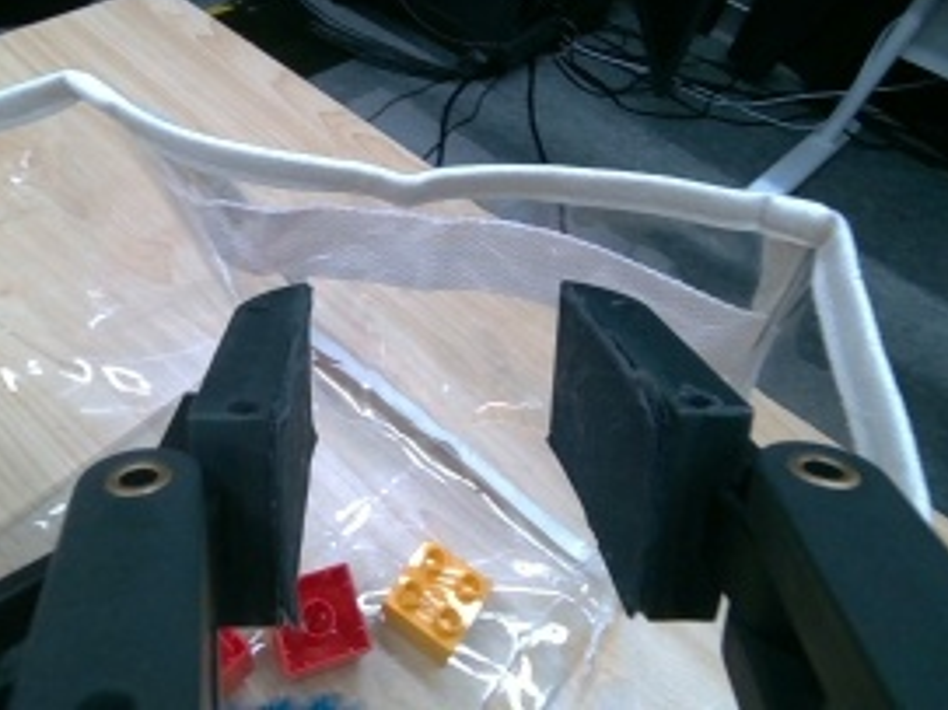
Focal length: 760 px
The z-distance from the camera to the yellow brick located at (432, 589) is 287 millimeters.
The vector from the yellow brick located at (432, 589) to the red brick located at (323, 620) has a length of 43 millimeters.
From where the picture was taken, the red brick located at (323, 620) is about 274 millimeters away.
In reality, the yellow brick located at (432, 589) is 32 millimeters wide.
